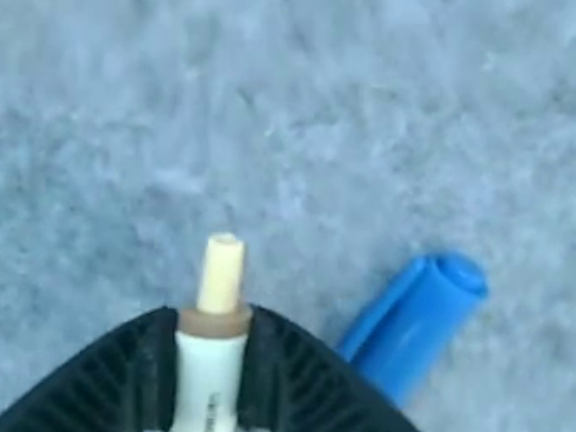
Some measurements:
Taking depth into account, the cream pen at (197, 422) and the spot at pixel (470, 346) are 5.9 centimeters apart.
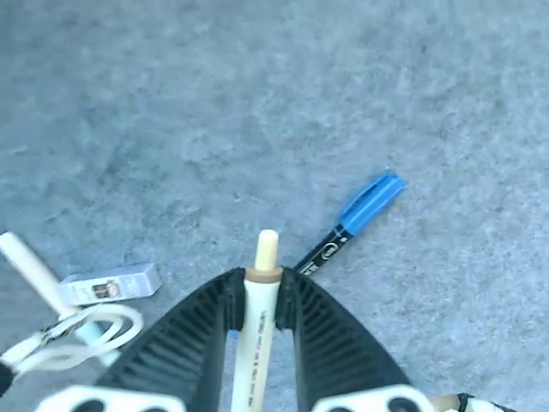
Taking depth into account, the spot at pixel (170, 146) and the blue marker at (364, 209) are 11.6 centimeters apart.
